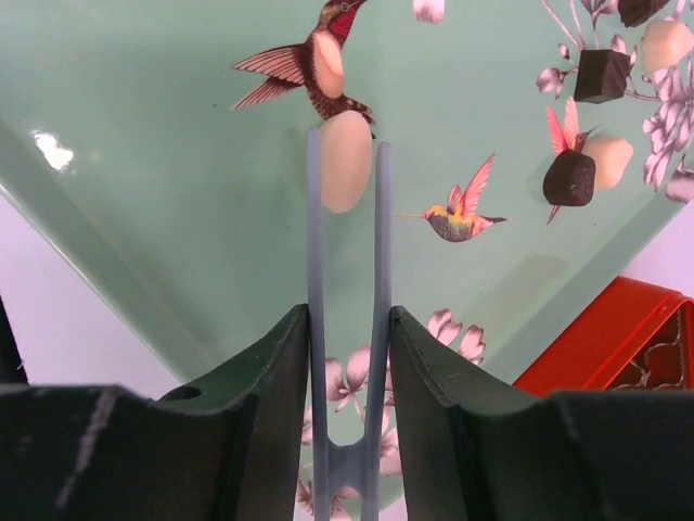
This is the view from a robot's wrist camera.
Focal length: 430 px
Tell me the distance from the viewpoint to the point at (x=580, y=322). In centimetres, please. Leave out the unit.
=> 27.1
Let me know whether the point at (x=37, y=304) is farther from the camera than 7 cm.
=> yes
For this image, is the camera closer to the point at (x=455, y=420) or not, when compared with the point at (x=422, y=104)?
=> yes
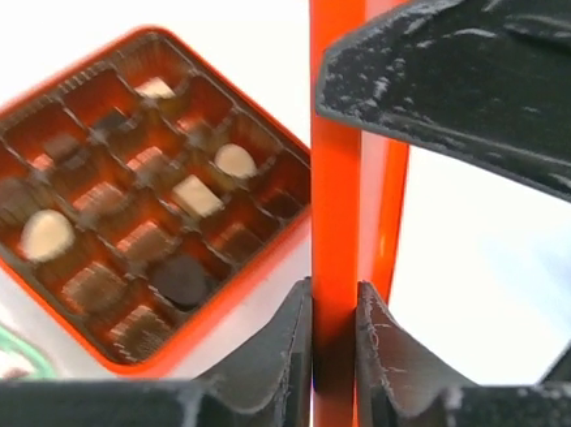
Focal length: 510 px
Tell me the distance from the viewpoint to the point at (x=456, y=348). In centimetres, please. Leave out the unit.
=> 36.3
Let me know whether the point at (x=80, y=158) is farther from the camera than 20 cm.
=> yes
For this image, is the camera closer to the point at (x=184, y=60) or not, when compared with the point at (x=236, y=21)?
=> yes
